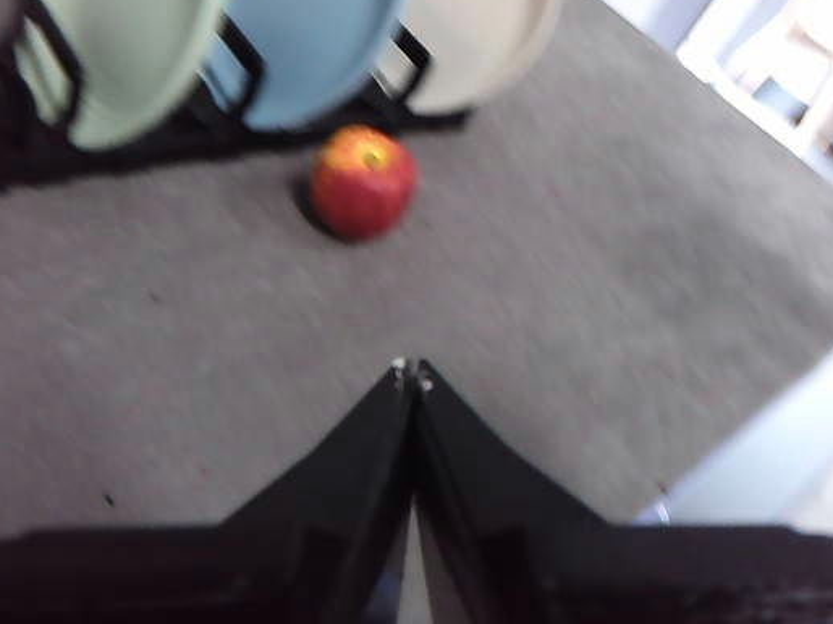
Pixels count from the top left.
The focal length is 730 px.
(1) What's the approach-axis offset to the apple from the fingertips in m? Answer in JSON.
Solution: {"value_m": 0.342}
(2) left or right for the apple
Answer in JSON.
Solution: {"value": "left"}
